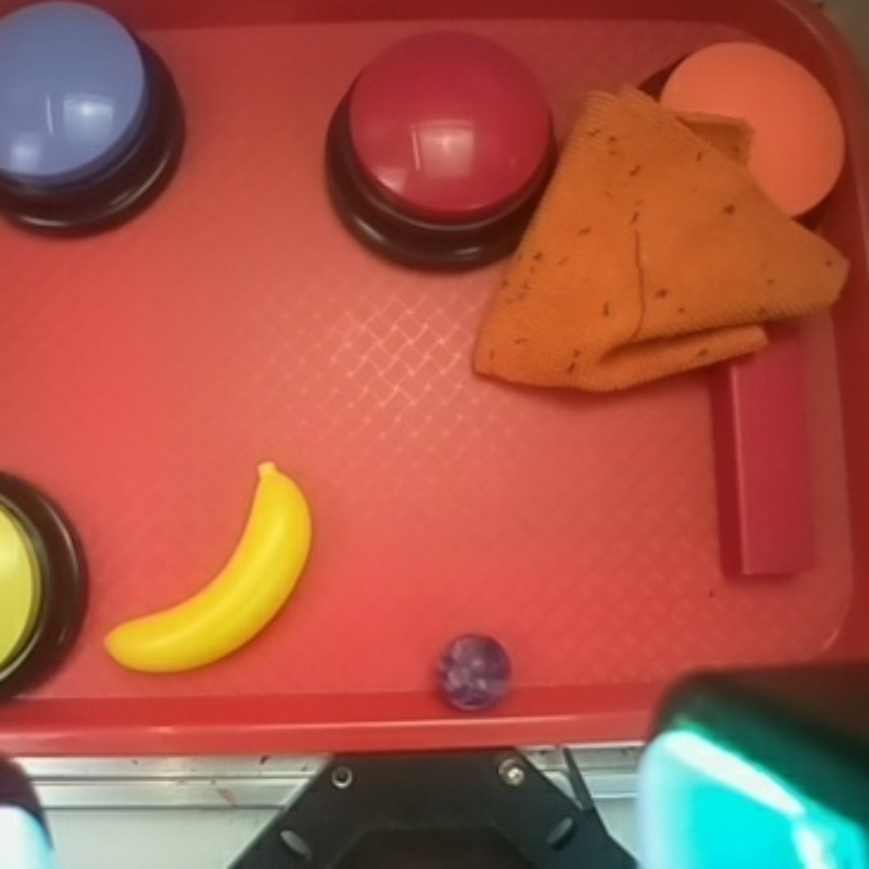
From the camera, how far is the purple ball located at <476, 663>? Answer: 10.6 in, roughly.
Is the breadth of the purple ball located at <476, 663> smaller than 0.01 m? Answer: Nope.
